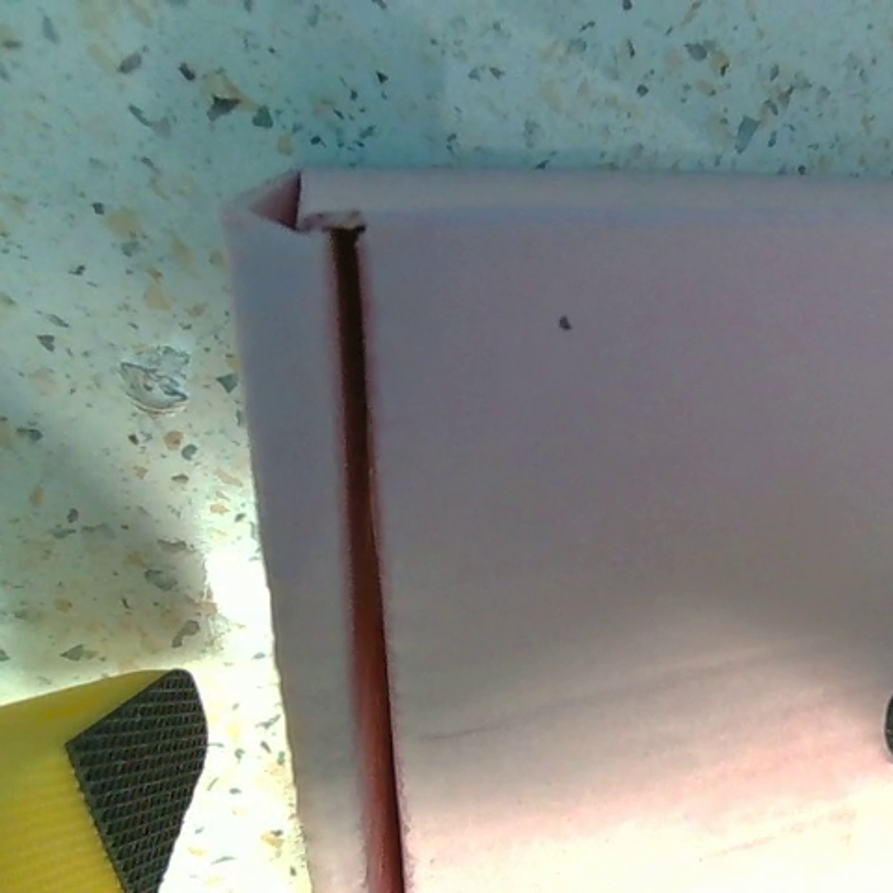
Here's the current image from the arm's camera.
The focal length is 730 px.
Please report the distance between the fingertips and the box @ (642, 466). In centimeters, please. 3.6
